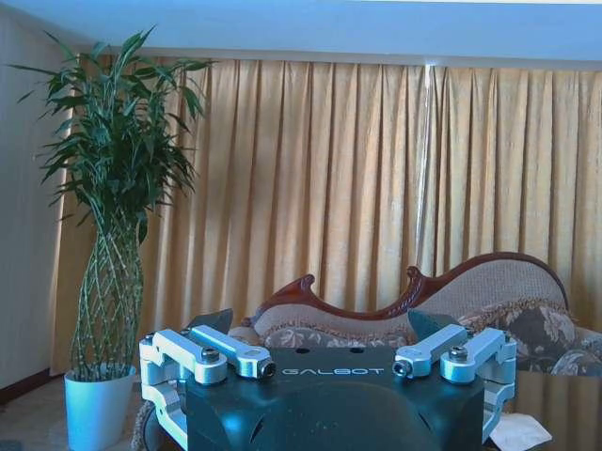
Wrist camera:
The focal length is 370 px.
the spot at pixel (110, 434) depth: 6 feet
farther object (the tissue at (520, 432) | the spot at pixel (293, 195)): the spot at pixel (293, 195)
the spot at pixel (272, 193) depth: 9 feet
